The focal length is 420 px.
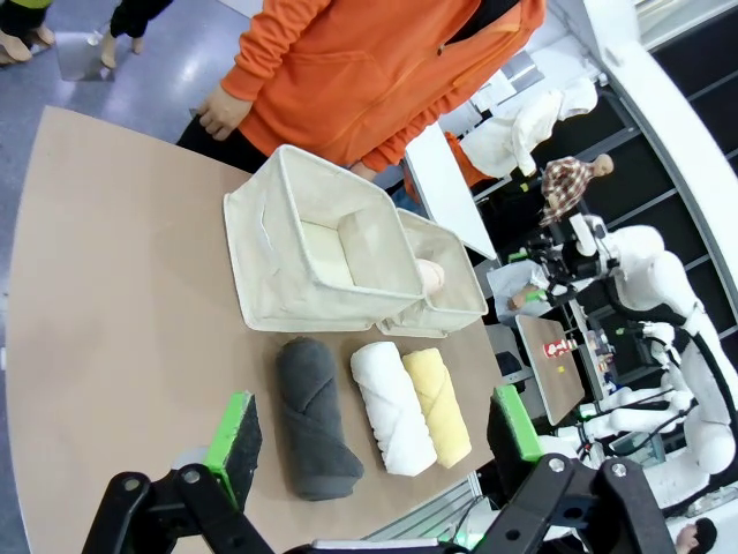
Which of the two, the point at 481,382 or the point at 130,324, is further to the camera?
the point at 481,382

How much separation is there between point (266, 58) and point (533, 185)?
13.017 ft

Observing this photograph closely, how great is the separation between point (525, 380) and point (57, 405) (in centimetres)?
236.7

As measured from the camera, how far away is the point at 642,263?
0.707 meters

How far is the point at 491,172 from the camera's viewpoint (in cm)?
240.5

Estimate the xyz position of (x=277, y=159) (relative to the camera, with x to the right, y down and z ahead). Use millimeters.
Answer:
(-121, -165, 533)

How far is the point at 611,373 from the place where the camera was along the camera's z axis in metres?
3.990

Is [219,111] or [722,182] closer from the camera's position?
[219,111]

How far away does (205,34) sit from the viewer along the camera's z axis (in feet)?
7.661

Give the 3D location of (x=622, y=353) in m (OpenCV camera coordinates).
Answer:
(2.769, 0.762, 3.937)

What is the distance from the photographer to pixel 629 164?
12.626 feet

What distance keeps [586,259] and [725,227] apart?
381.3cm

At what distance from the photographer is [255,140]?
2.437 ft

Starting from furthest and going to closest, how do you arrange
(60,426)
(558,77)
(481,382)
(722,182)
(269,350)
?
1. (558,77)
2. (722,182)
3. (481,382)
4. (269,350)
5. (60,426)

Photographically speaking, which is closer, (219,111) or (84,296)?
(84,296)

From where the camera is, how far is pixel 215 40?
93.73 inches

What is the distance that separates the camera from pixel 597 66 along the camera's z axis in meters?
3.601

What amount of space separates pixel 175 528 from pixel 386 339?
2.293 feet

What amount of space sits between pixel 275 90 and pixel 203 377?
0.489m

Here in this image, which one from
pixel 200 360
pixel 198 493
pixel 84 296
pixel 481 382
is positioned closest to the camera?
pixel 198 493

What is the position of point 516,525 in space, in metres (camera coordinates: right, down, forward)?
(0.034, 0.055, 0.080)

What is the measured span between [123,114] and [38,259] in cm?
166.5

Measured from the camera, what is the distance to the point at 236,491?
4.54 inches
